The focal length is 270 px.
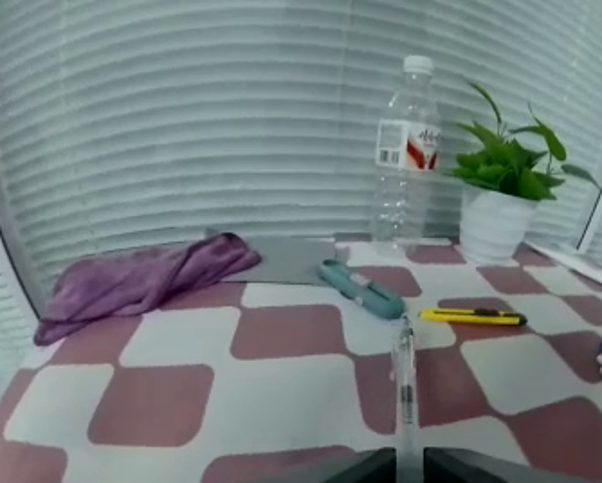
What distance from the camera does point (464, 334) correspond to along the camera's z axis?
18.7 centimetres

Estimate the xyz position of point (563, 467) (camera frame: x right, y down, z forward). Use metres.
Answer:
(0.136, 0.122, 0.066)

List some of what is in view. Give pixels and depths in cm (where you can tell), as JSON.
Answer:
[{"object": "yellow utility knife", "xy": [476, 319], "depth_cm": 19.4}, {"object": "clear pen", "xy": [402, 399]}, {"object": "upright bottle", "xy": [406, 150], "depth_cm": 27.9}]

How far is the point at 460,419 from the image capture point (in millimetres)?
117

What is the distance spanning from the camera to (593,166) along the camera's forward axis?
0.355m

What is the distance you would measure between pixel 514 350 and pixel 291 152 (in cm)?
36.0

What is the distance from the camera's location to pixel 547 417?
0.323ft

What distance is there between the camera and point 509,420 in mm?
105

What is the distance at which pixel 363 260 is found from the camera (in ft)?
1.068

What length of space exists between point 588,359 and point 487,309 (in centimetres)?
11.1

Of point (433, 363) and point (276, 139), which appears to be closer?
point (433, 363)

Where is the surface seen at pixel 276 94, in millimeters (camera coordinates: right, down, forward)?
(-39, -189, 365)

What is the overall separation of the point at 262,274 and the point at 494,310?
9.38 inches

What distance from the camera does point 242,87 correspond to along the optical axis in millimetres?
362

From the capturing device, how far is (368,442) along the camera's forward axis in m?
0.117

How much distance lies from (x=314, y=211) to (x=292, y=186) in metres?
0.047

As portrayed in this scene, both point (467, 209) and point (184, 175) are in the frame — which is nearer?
point (467, 209)

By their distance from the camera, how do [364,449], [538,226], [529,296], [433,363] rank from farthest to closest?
[538,226] → [529,296] → [433,363] → [364,449]
